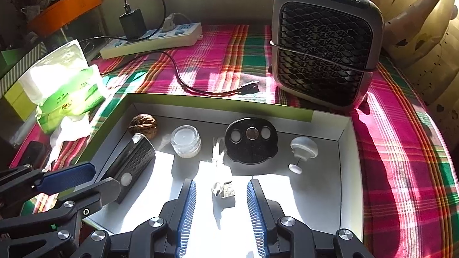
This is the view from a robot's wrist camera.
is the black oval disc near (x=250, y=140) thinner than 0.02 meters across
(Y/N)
N

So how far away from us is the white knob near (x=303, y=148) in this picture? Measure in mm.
151 millimeters

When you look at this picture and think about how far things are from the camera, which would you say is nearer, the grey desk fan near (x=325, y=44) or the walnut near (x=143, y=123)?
the grey desk fan

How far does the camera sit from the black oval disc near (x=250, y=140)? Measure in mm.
165 millimeters

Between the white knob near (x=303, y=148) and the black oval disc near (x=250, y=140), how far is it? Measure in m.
0.045 meters

